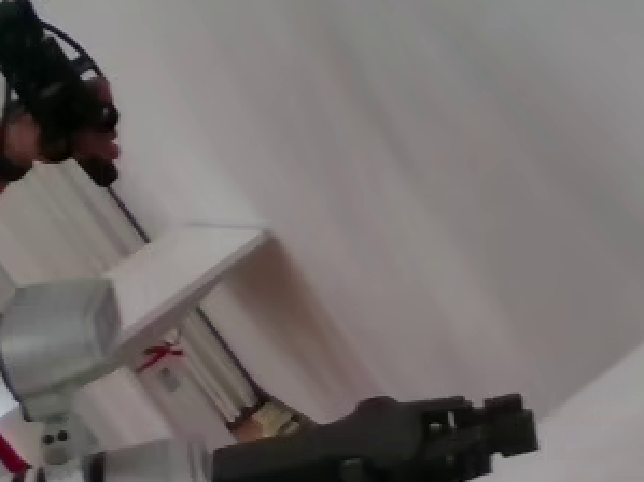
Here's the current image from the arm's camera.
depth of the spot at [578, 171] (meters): 1.04
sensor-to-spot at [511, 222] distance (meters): 1.21
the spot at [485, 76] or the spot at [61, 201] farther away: spot at [61, 201]
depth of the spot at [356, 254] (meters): 1.68
